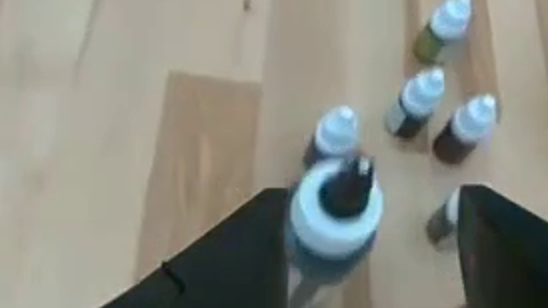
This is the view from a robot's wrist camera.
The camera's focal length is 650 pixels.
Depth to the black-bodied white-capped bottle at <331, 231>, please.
7.8 inches
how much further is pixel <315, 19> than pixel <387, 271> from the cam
2.3 inches
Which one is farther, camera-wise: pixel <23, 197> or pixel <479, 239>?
Pixel <23, 197>
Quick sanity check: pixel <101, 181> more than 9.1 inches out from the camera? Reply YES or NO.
YES
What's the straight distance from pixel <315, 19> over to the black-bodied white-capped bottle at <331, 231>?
7.2 inches
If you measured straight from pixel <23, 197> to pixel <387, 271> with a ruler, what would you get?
6.4 inches
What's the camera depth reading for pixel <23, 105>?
12.0 inches
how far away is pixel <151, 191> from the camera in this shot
11.6 inches
